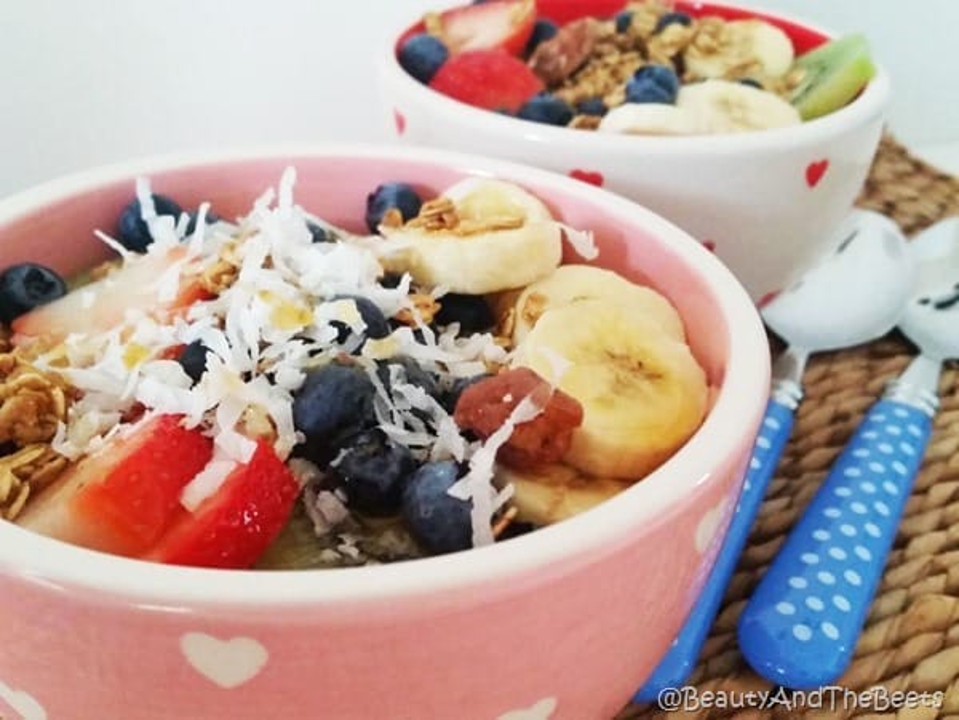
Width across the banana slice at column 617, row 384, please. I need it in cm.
2.9 cm.
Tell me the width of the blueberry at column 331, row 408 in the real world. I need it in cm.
1.8 cm.
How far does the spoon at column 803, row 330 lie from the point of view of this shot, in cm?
44.3 cm.
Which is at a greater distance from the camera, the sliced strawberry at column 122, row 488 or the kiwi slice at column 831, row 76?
The kiwi slice.
